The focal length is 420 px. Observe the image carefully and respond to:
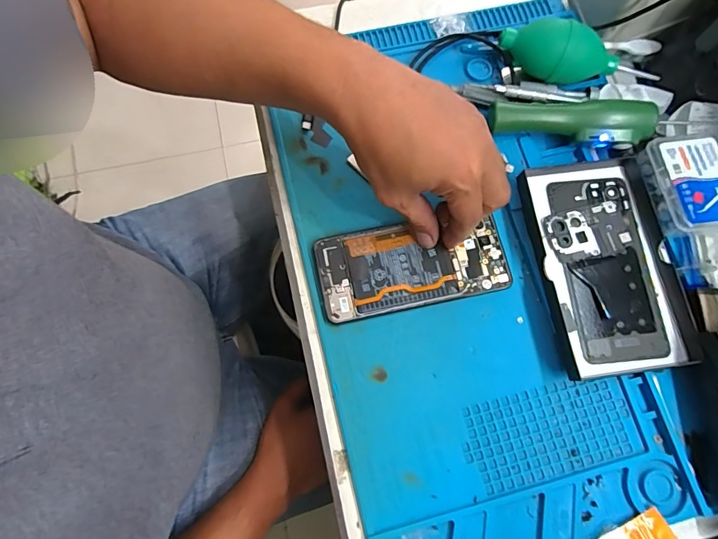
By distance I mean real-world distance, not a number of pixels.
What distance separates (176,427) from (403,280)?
0.220m

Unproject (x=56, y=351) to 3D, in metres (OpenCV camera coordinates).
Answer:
(-0.185, 0.050, 0.256)

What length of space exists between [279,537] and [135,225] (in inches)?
33.24

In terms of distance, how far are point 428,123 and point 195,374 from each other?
0.287 meters

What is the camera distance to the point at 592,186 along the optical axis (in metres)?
0.372

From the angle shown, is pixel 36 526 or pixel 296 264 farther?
pixel 296 264

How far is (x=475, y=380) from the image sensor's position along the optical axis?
0.340m

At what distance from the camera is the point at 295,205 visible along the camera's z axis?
37.5 centimetres

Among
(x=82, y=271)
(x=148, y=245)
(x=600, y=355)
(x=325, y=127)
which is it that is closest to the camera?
(x=82, y=271)

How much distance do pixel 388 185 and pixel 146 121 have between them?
3.772 feet

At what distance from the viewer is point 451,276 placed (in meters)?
0.354

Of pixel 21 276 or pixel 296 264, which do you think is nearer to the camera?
pixel 21 276

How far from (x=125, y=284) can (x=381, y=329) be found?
20.9cm

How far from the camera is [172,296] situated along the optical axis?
1.270 ft

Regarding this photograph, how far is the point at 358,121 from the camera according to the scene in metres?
0.271

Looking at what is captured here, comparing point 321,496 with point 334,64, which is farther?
point 321,496

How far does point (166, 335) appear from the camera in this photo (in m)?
0.351

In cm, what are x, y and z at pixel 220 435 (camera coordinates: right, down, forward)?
(-15.7, 18.7, 47.6)

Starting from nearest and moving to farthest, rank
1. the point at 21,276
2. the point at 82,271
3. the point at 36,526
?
1. the point at 36,526
2. the point at 21,276
3. the point at 82,271

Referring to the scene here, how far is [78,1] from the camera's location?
28.0cm

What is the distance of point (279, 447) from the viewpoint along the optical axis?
1.499 feet

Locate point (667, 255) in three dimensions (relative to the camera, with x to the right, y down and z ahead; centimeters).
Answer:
(25.8, -1.2, 35.3)

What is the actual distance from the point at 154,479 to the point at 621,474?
35.2 centimetres
